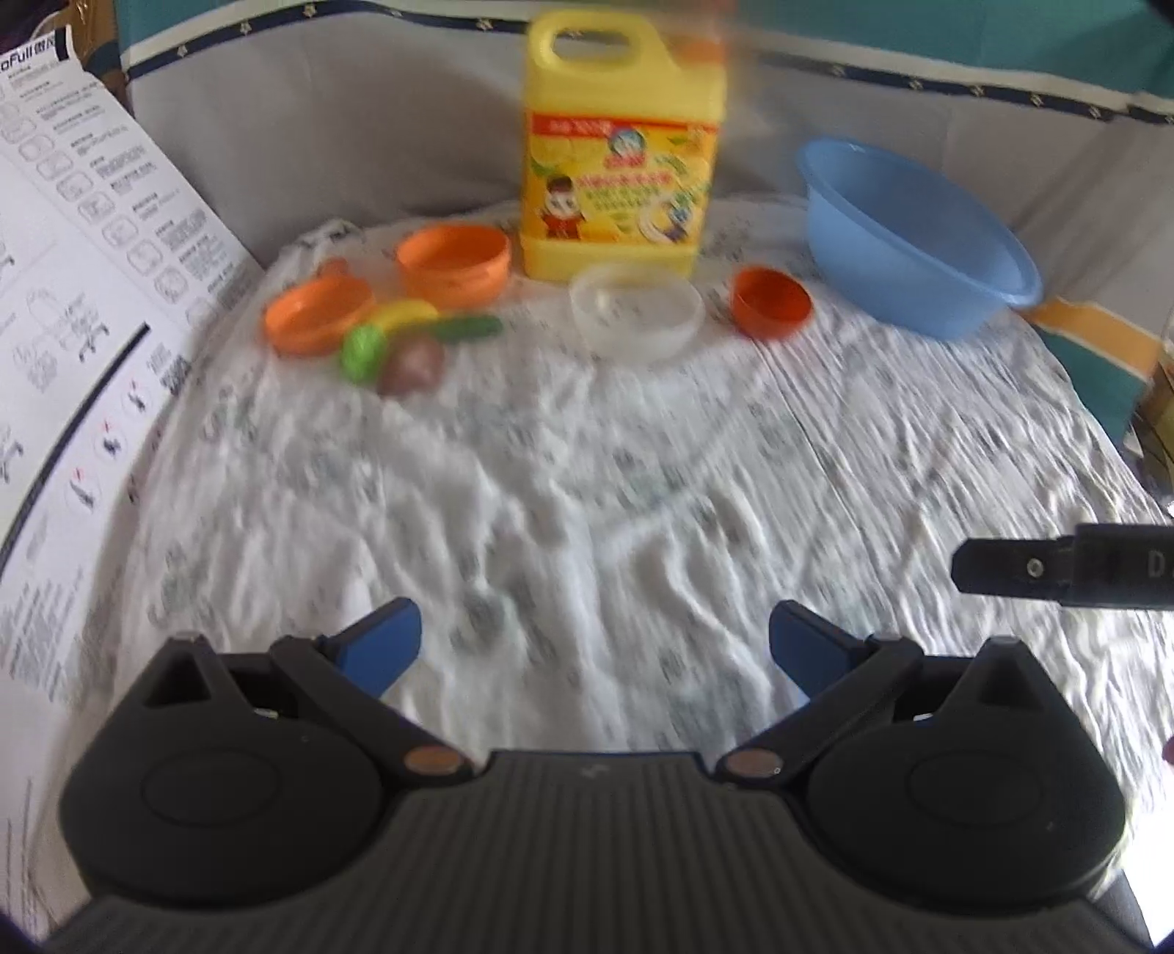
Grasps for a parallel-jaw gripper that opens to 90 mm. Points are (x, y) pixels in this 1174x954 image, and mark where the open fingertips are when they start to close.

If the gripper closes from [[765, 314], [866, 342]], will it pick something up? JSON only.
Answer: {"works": false, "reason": "slips"}

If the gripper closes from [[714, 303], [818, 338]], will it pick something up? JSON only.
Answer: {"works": true}

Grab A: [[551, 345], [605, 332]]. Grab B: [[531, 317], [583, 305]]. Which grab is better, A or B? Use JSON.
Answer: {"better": "A", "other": "finger_hits_object"}

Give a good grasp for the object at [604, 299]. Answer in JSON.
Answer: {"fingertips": [[557, 318], [611, 324]]}

